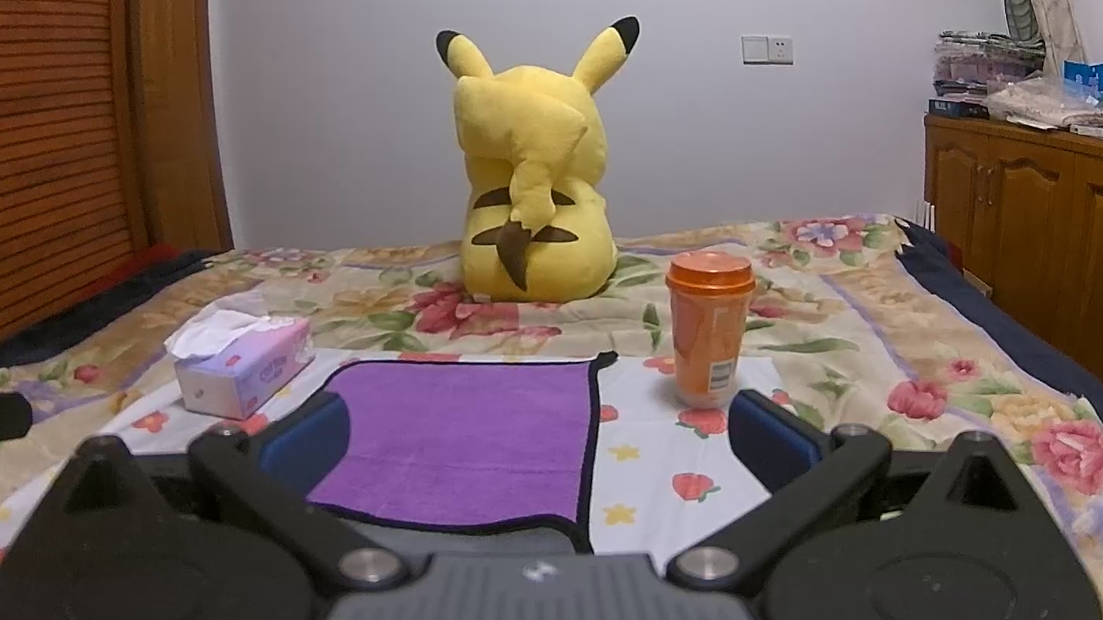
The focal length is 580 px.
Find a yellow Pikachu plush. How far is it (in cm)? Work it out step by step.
Location: (537, 240)
Endpoints: (540, 67), (558, 301)
Size in the image = sqrt((558 - 540)^2 + (301 - 67)^2) = 235 px
Physical size: about 35.4 cm
Depth = focal length * physical size / size in the image = 580 * 35.4 / 235 = 87.4 cm
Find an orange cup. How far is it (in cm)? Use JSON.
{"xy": [709, 286], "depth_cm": 47.4}
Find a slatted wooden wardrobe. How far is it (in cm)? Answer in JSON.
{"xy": [74, 205], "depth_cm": 77.7}
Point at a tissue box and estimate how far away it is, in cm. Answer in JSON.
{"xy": [230, 384], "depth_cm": 49.8}
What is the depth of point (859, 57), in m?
1.593
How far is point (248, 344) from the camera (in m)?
0.547
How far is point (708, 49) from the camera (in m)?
1.668
